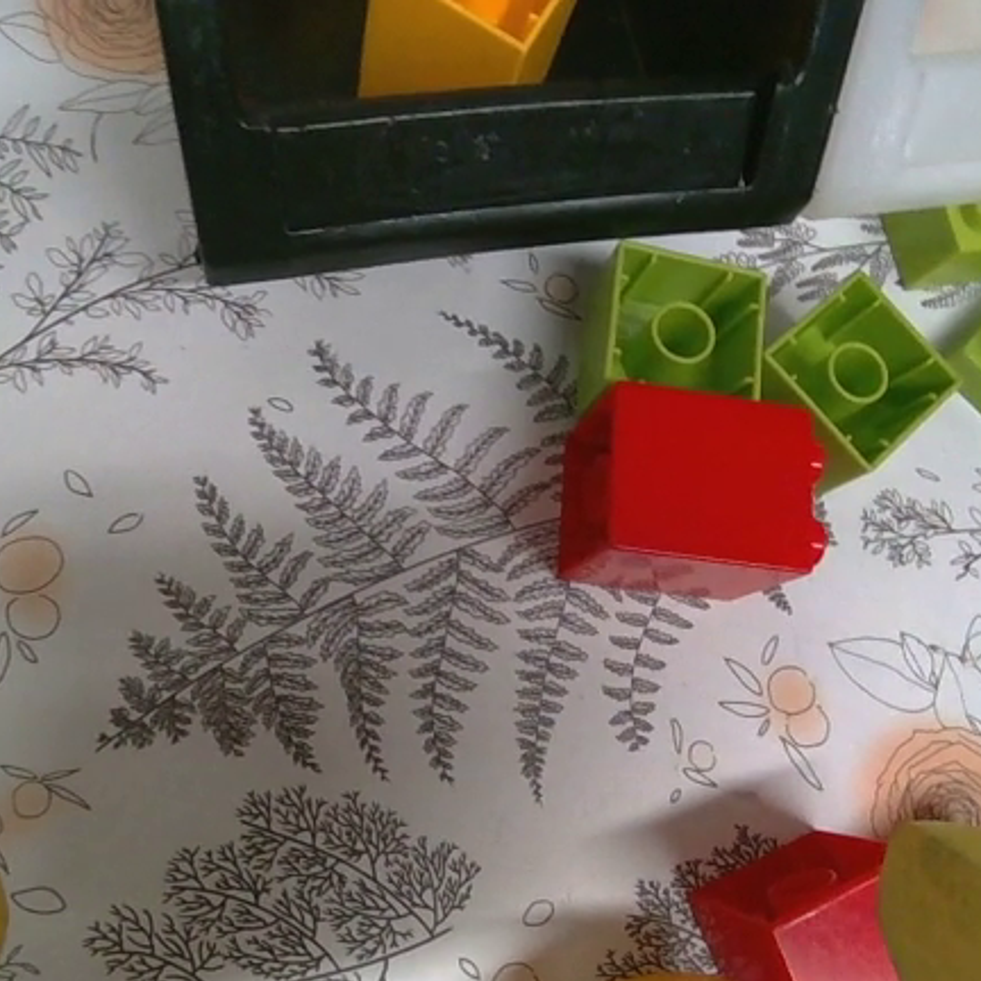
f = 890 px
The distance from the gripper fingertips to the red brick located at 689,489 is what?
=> approximately 8.9 centimeters
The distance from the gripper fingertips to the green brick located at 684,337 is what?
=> approximately 12.7 centimeters
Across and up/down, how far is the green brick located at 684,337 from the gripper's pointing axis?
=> right by 5.1 centimeters and up by 3.1 centimeters
